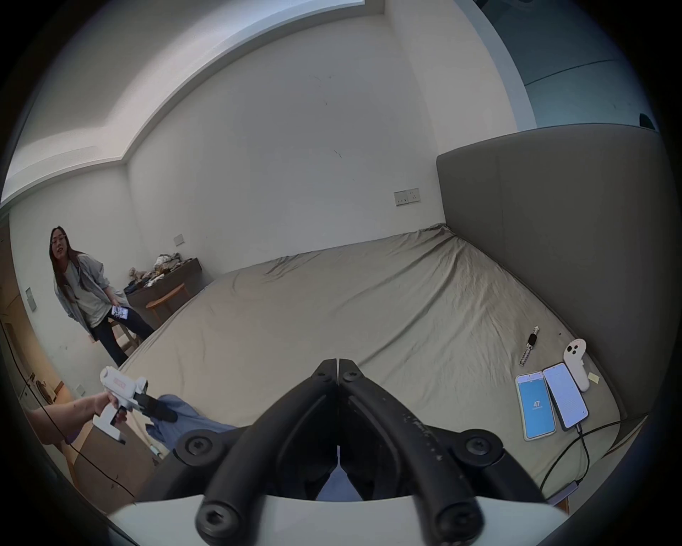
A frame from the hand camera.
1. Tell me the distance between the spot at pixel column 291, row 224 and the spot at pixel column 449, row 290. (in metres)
Around 1.204m.
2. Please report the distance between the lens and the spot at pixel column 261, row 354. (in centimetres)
It's 58.9cm away.
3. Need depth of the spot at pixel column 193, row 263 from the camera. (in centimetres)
167.8cm or so.
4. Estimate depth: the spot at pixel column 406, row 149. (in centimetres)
114.1cm from the camera.
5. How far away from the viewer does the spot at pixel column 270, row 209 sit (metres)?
I'd estimate 1.437m.
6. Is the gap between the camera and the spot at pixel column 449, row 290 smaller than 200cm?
Yes.
